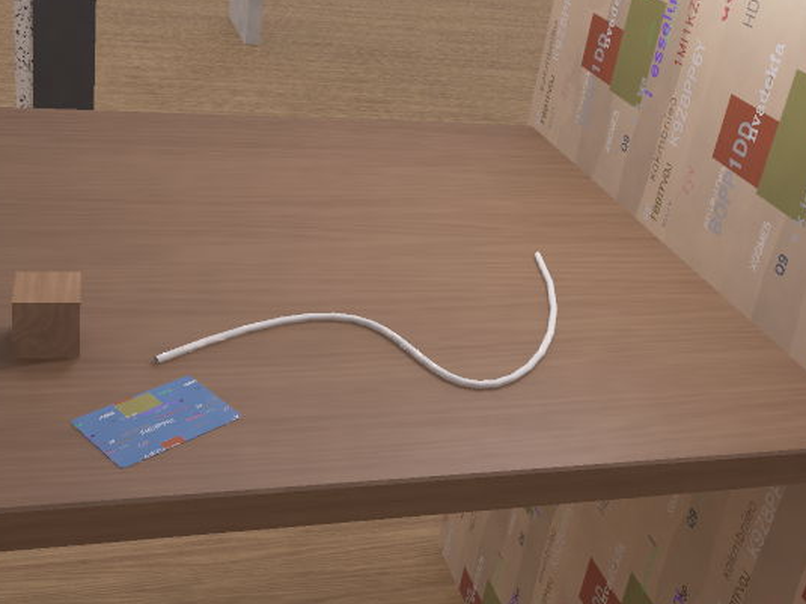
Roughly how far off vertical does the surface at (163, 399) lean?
about 90°
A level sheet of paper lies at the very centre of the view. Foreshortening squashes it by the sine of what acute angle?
about 29°
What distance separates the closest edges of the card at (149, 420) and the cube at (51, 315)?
about 6 cm
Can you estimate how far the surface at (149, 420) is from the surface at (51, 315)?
about 10 cm
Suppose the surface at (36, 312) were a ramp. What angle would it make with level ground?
about 90°
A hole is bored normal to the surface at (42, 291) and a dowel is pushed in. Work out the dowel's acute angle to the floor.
about 90°
